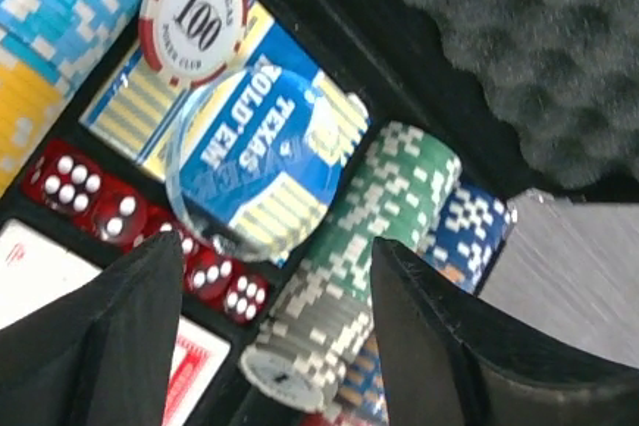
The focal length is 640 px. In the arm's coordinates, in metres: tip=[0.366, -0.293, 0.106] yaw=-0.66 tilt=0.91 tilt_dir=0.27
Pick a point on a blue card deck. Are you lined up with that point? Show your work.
Blue card deck: at (266, 154)
Where the gripper would land if lowered straight down: (153, 208)
Error right in the picture ≈ 0.037 m
Error up in the picture ≈ 0.015 m
Picture right, in the arm's axes = (cos(yaw), sin(yaw)) = (cos(-0.66), sin(-0.66)) = (0.790, -0.613)
Picture up, in the arm's axes = (-sin(yaw), cos(yaw)) = (0.613, 0.790)
Move = error right × picture right + error up × picture up = 0.037 × (0.790, -0.613) + 0.015 × (0.613, 0.790) = (0.038, -0.011) m
New position = tip + move = (0.366, -0.293) + (0.038, -0.011) = (0.404, -0.304) m
Length of the move = √(0.038² + (-0.011)²) = 0.040 m
Lined up (within 0.02 m)? 0.040 ≥ 0.02, so no
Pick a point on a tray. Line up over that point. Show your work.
Tray: at (276, 265)
Where the gripper would land if lowered straight down: (153, 208)
Error right in the picture ≈ 0.046 m
Error up in the picture ≈ -0.026 m
Picture right, in the arm's axes = (cos(yaw), sin(yaw)) = (cos(-0.66), sin(-0.66)) = (0.790, -0.613)
Picture up, in the arm's axes = (-sin(yaw), cos(yaw)) = (0.613, 0.790)
Move = error right × picture right + error up × picture up = 0.046 × (0.790, -0.613) + (-0.026) × (0.613, 0.790) = (0.020, -0.049) m
New position = tip + move = (0.366, -0.293) + (0.020, -0.049) = (0.386, -0.342) m
Length of the move = √(0.020² + (-0.049)²) = 0.053 m
Lined up already (within 0.02 m)? 0.053 ≥ 0.02, so no
